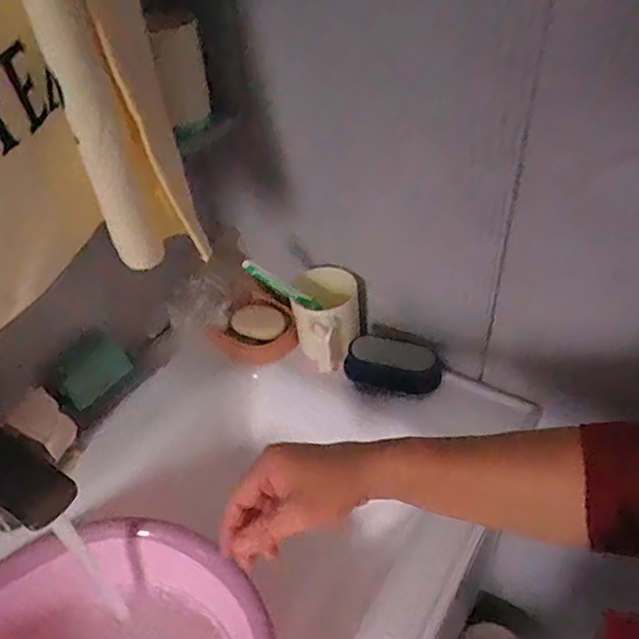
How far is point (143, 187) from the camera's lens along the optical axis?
0.45m

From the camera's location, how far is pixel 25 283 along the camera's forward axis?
0.42 meters

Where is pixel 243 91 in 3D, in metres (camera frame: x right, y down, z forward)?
(-0.084, -0.254, 0.621)

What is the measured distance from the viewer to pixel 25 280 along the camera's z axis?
42.3 cm

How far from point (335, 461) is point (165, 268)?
0.40m

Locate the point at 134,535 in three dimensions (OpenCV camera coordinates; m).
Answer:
(-0.186, 0.218, 0.561)

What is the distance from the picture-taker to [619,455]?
14.39 inches

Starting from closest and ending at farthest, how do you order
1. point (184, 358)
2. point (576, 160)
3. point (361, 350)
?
point (576, 160)
point (361, 350)
point (184, 358)

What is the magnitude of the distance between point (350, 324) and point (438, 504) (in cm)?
28.0

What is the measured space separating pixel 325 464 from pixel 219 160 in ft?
1.45

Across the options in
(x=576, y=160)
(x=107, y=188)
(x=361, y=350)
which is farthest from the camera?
(x=361, y=350)

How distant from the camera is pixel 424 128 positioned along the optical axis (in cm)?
52.7

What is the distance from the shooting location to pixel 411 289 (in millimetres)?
777

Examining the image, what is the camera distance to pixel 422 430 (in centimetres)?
66.3

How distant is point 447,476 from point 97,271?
1.590ft

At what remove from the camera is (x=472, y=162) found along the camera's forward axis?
53.5 cm

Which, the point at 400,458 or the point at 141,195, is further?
the point at 141,195

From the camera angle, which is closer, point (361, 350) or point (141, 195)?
point (141, 195)

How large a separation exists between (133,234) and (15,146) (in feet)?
0.34

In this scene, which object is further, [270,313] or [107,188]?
[270,313]

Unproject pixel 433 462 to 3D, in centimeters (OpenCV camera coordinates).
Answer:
(8.4, 10.5, 40.9)

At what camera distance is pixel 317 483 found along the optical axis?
398 mm

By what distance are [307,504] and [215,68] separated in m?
0.49
